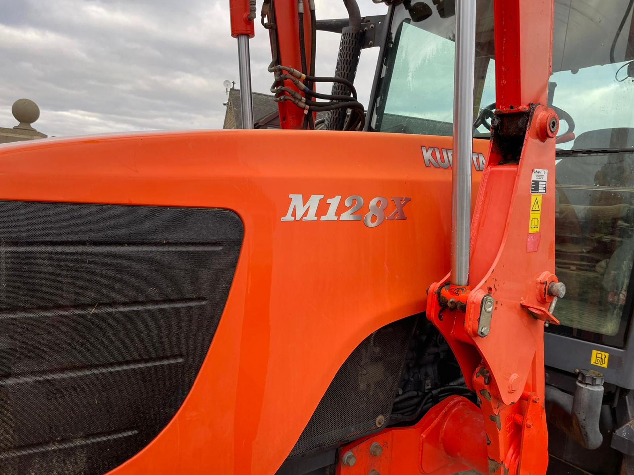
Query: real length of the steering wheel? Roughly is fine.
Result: End to end, the steering wheel spans about 35 cm.
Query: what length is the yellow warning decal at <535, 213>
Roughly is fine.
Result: The length of the yellow warning decal at <535, 213> is about 12 cm.
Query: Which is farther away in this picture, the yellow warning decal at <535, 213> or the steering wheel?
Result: From the camera's viewpoint, the farther of the yellow warning decal at <535, 213> and the steering wheel is the steering wheel.
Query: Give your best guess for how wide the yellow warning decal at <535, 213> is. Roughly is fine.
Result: Edge to edge, the yellow warning decal at <535, 213> spans 3 cm.
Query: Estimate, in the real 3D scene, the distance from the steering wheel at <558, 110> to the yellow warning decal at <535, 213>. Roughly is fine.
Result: The segment joining the steering wheel at <558, 110> and the yellow warning decal at <535, 213> has a length of 59 cm.
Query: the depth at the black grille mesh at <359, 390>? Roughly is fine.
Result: The distance between the lens and the black grille mesh at <359, 390> is 210 cm.
